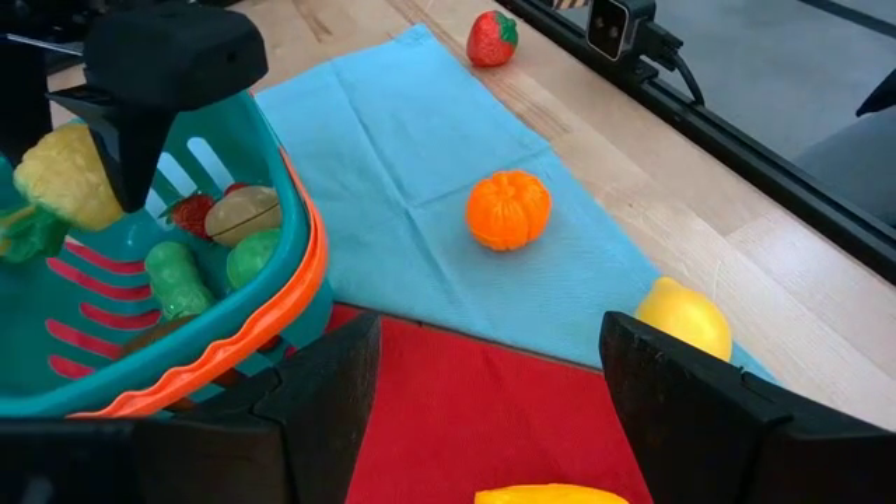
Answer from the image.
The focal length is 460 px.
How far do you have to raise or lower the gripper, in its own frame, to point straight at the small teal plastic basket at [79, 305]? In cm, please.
6.6 down
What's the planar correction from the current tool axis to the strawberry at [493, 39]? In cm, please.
2.4 to the right, 9.9 up
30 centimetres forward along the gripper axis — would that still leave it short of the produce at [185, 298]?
no
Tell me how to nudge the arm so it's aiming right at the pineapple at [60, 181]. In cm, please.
19.9 to the left, 1.6 up
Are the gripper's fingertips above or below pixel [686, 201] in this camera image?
below
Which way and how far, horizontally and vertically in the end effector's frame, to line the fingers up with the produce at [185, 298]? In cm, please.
17.4 to the left, 6.3 down
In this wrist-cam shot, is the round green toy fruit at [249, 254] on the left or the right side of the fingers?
left
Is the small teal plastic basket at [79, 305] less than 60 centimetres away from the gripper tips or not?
yes
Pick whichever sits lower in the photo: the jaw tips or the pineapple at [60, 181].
the jaw tips
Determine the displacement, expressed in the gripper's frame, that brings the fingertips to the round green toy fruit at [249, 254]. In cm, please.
12.8 to the left, 3.2 down, 15.0 forward
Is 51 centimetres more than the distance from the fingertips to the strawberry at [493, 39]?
yes
